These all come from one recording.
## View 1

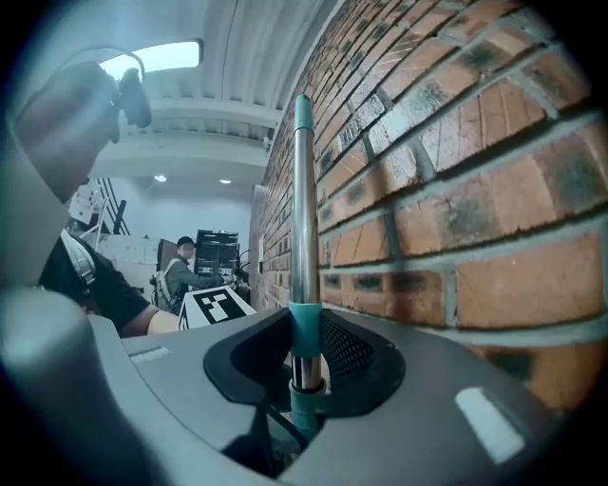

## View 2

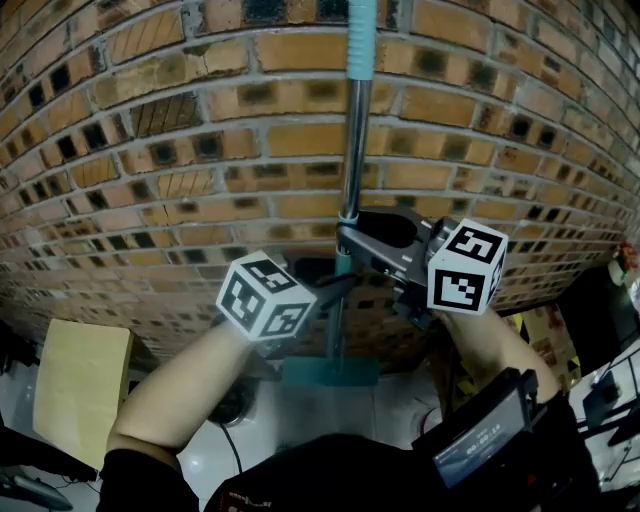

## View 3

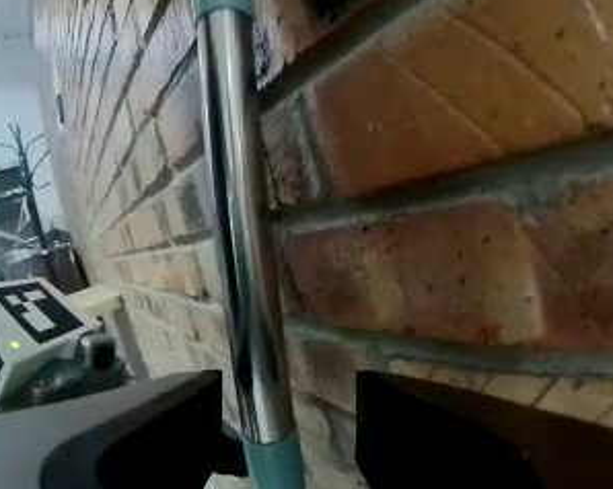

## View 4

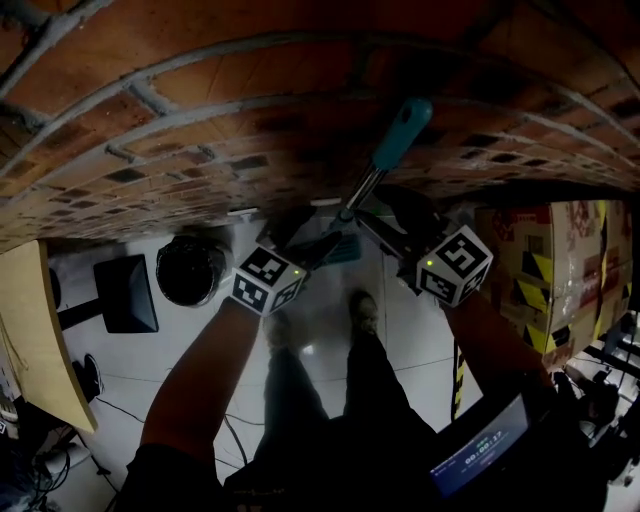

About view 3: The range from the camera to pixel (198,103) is 7.3 in.
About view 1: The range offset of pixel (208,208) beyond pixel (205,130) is 116.9 in.
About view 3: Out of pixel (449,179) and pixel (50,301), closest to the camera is pixel (449,179).
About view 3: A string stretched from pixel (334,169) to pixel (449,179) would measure 1.9 in.
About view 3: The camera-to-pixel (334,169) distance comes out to 5.0 in.
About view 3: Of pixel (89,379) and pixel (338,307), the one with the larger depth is pixel (89,379).
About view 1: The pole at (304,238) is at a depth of 4.3 in.
